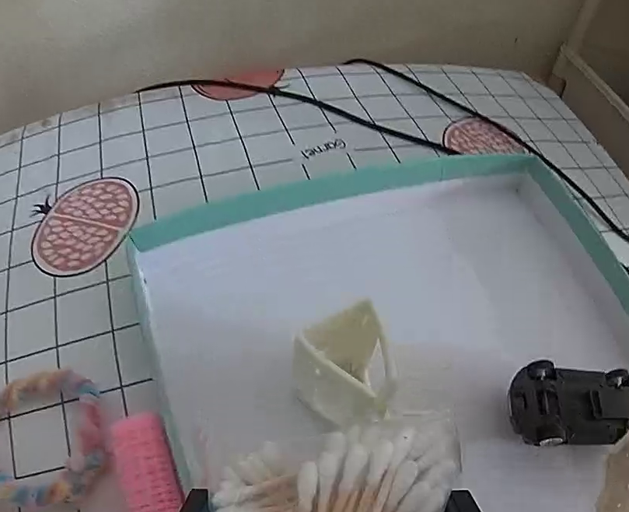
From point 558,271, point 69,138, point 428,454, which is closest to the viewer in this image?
point 428,454

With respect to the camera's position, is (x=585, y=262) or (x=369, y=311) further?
(x=585, y=262)

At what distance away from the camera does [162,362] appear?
197mm

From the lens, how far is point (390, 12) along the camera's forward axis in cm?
40.9

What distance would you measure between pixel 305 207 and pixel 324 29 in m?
0.26

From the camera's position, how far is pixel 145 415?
16.1 cm

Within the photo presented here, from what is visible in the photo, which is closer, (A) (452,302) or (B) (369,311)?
(B) (369,311)

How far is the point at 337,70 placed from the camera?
35.1 cm

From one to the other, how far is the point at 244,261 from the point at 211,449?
92 millimetres

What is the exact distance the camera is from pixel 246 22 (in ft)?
1.26

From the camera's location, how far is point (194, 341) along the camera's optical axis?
203mm

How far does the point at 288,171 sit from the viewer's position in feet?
0.91

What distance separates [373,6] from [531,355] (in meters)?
0.34

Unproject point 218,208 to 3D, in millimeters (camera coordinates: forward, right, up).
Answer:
(217, -44, 23)

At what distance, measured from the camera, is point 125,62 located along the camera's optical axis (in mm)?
373

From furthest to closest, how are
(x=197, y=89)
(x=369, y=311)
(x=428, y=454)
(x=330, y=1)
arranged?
1. (x=330, y=1)
2. (x=197, y=89)
3. (x=369, y=311)
4. (x=428, y=454)

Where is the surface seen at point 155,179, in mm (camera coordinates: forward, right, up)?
(270, -92, 48)

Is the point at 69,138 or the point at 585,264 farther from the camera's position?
the point at 69,138

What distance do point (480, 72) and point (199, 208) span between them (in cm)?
29.2

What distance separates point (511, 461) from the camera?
0.18 m

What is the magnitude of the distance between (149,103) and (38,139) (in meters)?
0.08

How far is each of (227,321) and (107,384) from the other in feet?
0.20

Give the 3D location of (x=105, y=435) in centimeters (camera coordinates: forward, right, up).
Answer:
(17.6, -8.9, -7.0)
